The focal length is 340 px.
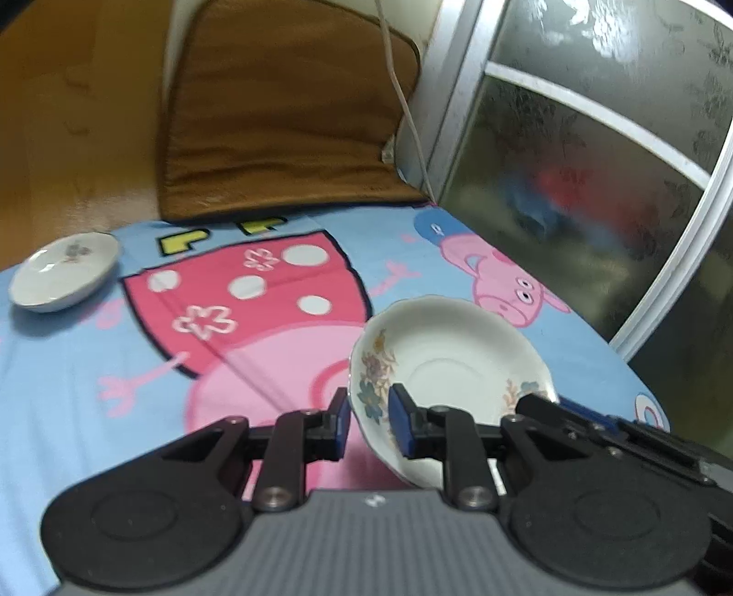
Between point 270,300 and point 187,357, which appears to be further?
point 270,300

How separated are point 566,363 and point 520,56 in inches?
18.75

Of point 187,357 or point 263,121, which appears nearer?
point 187,357

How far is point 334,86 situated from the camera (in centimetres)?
38.9

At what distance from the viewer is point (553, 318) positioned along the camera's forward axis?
12.99 inches

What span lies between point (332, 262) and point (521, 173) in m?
0.380

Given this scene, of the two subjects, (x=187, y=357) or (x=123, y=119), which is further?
(x=123, y=119)

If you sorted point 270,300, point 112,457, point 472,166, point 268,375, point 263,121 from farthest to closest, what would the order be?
point 472,166, point 263,121, point 270,300, point 268,375, point 112,457

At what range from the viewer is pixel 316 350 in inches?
8.76

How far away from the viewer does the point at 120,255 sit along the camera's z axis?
0.826ft

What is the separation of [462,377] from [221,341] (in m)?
0.151

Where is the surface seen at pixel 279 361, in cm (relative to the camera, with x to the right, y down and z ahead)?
(-6.1, 2.9, 20.8)

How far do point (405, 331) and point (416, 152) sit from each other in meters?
0.504

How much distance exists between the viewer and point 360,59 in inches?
14.97

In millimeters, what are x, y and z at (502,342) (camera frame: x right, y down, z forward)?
(72, 15, 183)

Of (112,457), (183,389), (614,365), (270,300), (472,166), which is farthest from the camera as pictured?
(472,166)

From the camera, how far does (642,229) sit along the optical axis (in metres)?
0.363

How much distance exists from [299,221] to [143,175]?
0.212 meters

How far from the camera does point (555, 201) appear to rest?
18.16 inches

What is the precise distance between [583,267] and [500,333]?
39.1 centimetres

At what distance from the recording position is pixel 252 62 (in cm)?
29.8

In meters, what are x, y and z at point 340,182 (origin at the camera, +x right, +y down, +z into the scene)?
(-0.050, -0.190, 0.460)

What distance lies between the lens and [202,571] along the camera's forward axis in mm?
37
